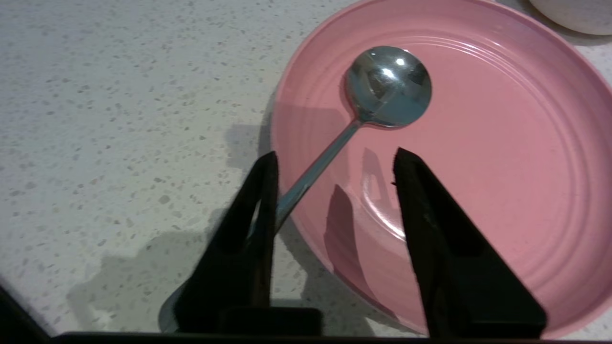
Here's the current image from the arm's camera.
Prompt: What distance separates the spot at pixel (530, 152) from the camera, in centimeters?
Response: 17.7 centimeters

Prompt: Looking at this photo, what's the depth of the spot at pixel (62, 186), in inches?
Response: 6.4 inches

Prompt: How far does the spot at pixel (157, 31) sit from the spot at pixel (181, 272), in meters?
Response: 0.149 meters

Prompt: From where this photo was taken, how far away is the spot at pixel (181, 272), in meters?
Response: 0.151 meters

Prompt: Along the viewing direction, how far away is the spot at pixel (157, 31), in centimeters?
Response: 19.6 centimeters

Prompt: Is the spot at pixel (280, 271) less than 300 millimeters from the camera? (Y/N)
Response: Y

